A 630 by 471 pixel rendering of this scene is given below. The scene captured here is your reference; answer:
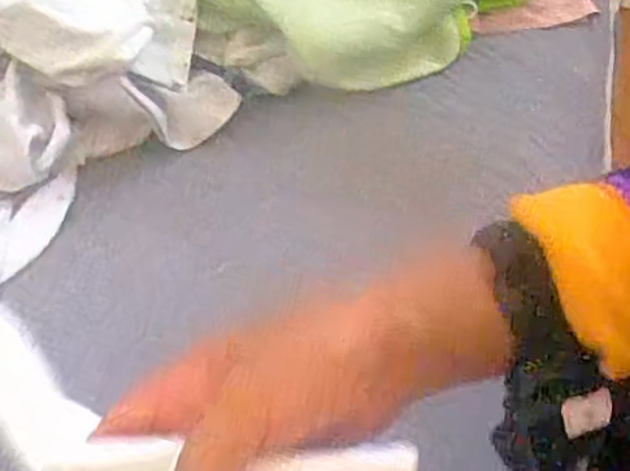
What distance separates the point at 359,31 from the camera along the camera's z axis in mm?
631

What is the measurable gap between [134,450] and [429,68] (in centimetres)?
43.6

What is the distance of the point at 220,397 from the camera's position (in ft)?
0.963

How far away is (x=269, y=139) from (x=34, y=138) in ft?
0.571

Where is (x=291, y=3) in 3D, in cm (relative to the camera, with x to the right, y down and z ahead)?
(-1.9, -20.0, 63.8)

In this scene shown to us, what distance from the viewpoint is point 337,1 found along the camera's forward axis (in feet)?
2.077

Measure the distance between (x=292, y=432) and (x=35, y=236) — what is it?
1.243 ft

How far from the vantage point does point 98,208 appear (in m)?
0.630

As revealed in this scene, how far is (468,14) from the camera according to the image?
66.7 centimetres

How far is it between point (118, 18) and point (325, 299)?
0.278 meters

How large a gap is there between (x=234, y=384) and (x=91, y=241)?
34.7 cm

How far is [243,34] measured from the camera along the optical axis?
0.661 metres

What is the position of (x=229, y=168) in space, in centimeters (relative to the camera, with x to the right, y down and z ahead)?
(-6.7, -5.6, 62.8)

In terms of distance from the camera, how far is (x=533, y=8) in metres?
0.701

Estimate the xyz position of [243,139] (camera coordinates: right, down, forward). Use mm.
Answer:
(-57, -81, 638)

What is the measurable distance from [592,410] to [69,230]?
44.4 cm

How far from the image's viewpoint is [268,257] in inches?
22.34

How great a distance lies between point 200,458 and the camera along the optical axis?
0.292m
